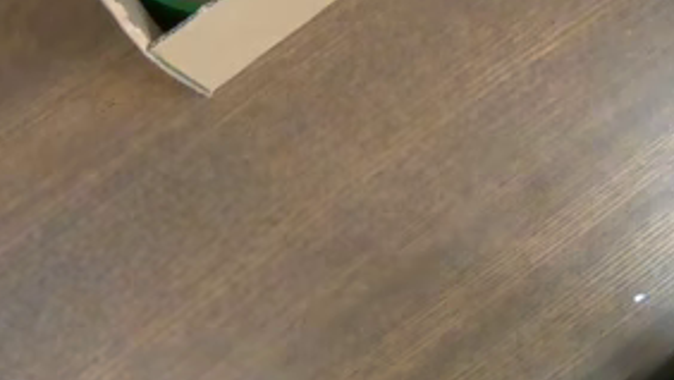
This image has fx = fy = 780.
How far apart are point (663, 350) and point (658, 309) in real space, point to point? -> 0.018 meters
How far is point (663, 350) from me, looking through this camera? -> 0.339 meters
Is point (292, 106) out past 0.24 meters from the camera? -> Yep
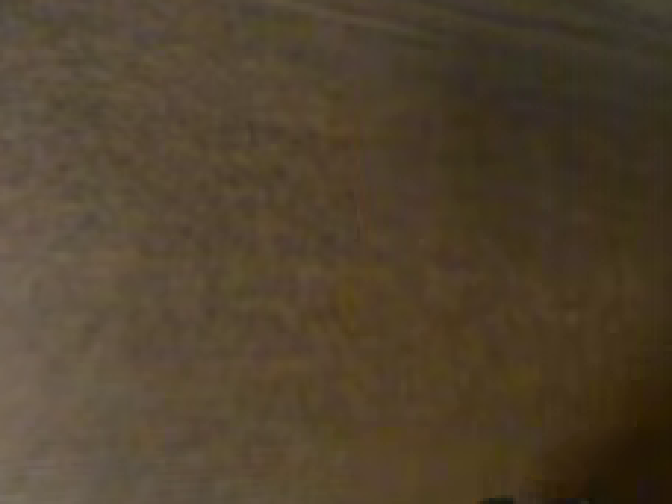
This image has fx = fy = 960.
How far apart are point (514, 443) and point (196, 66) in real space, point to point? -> 0.108 meters
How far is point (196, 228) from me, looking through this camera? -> 0.196 meters
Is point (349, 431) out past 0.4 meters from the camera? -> Nope
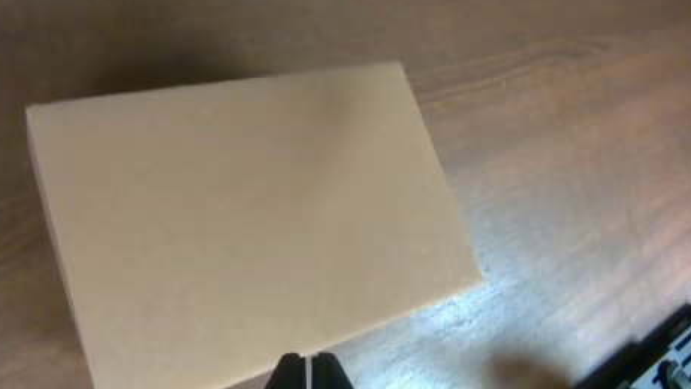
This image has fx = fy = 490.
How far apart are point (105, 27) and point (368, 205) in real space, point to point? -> 0.206 meters
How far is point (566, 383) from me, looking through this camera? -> 0.483 meters
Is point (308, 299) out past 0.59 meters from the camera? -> Nope
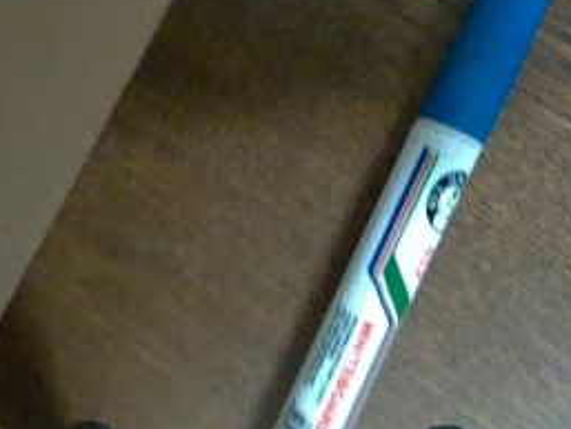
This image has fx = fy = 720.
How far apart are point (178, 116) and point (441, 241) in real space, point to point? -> 0.067 meters
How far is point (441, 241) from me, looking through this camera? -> 0.161 meters
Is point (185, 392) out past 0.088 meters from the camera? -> Yep
